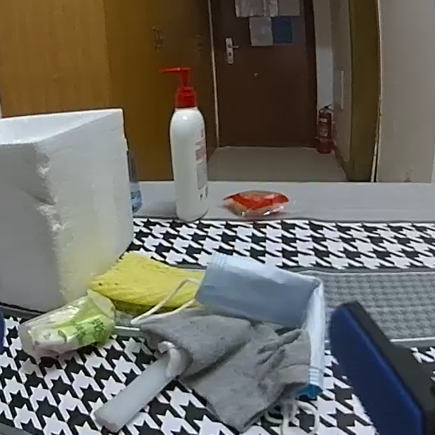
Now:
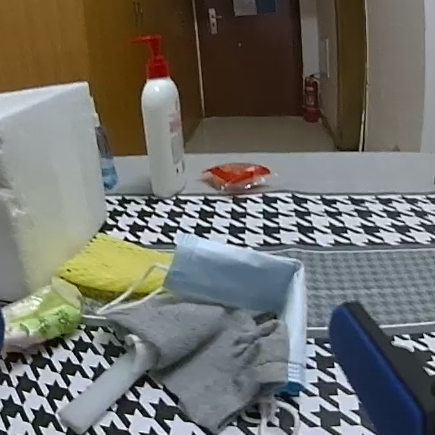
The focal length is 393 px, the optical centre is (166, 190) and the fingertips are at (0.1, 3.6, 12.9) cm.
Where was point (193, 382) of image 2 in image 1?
[220, 386]
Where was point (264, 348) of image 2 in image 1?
[288, 353]
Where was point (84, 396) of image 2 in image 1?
[118, 398]
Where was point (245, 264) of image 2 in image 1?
[271, 280]
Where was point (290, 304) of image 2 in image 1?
[310, 317]
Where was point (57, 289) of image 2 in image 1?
[93, 300]
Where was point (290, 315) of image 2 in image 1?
[310, 326]
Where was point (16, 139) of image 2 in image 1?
[61, 159]
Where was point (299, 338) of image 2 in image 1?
[318, 347]
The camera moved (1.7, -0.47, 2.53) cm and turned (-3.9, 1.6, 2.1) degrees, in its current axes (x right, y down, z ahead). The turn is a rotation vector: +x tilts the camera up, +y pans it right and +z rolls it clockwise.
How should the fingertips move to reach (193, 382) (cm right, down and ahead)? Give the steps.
Match in image 1: (220, 386)
Lens distortion: too large to triangulate
Estimated depth ~ 21.4 cm
Right of the camera ~ 1.6 cm
Down from the camera ~ 11.4 cm
From the fingertips = (right, down, depth) - fingertips = (1.6, 11.4, 21.4) - (0.1, 3.6, 12.9) = (1.5, 7.8, 8.5) cm
Is that point where the fingertips would close? no
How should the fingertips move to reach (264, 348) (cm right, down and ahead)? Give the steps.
Match in image 1: (288, 353)
Lens distortion: too large to triangulate
Estimated depth ~ 18.9 cm
Right of the camera ~ 5.1 cm
Down from the camera ~ 8.2 cm
From the fingertips = (right, down, depth) - fingertips = (5.1, 8.2, 18.9) - (0.1, 3.6, 12.9) = (5.0, 4.6, 6.0) cm
Is that point where the fingertips would close? no
